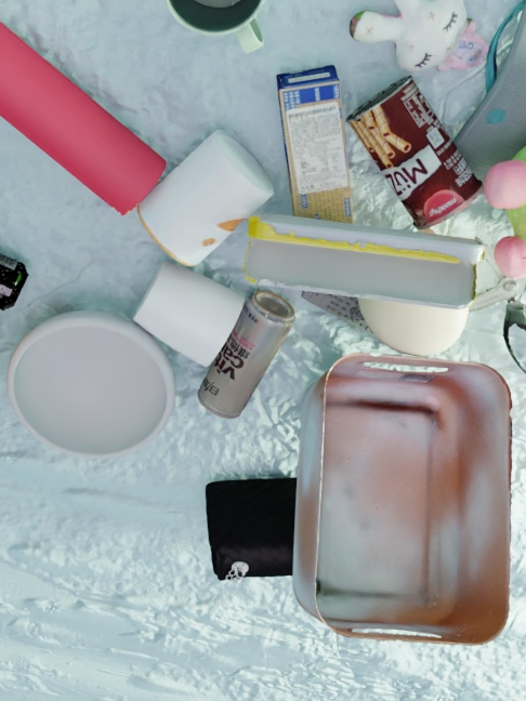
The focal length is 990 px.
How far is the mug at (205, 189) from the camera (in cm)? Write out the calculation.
Endpoints: (156, 244), (252, 155)
Physical size ≈ 12.3 cm
Size in the image = √((252 - 156)² + (244 - 155)²) = 131 px
Depth = focal length · physical size / size in the image = 990 · 12.3 / 131 = 93.0 cm
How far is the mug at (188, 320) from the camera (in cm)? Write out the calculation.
Endpoints: (147, 290), (229, 334)
Physical size ≈ 9.5 cm
Size in the image = √((229 - 147)² + (334 - 290)²) = 93 px
Depth = focal length · physical size / size in the image = 990 · 9.5 / 93 = 101.1 cm
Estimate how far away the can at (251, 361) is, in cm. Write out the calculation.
Endpoints: (280, 295), (213, 414)
Physical size ≈ 14.2 cm
Size in the image = √((280 - 213)² + (414 - 295)²) = 137 px
Depth = focal length · physical size / size in the image = 990 · 14.2 / 137 = 102.6 cm
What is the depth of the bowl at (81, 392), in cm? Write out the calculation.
Endpoints: (7, 385), (175, 385)
Physical size ≈ 17.8 cm
Size in the image = 175 - 7 = 168 px
Depth = focal length · physical size / size in the image = 990 · 17.8 / 168 = 104.9 cm
